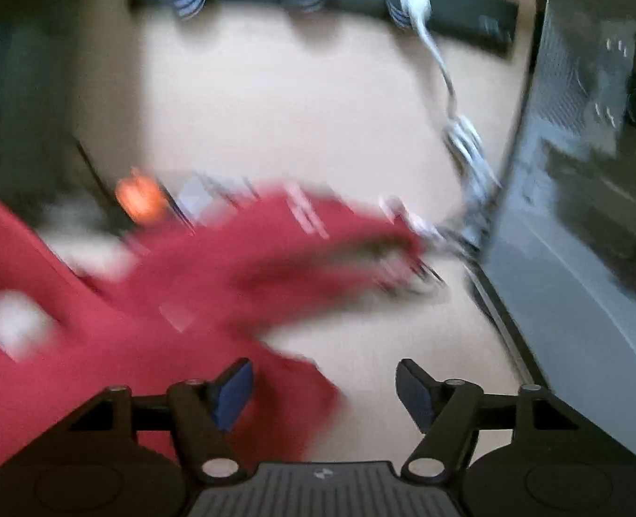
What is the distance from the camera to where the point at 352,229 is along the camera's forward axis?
0.28 meters

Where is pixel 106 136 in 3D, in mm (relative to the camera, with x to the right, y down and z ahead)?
(-307, -188, 420)

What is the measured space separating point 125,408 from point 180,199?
0.41m

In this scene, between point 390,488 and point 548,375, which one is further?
point 548,375

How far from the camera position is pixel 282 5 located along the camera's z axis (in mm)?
339

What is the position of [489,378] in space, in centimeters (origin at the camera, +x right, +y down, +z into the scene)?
(16.6, 11.2, 29.1)

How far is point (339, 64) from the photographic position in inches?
14.84

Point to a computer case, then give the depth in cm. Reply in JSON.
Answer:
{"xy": [600, 200], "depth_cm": 20.9}

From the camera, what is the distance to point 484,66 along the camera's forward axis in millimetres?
355

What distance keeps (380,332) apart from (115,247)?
0.35 m

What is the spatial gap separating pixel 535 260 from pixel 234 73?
403 millimetres

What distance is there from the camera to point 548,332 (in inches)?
10.08

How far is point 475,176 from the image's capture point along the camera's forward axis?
40.5 cm

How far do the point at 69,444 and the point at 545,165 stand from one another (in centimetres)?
38.6

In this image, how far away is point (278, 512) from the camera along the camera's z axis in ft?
0.14

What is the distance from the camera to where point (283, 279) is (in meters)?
0.29

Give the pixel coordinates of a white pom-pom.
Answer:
(15, 322)

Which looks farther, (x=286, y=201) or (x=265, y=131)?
(x=265, y=131)

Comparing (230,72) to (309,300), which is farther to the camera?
(230,72)
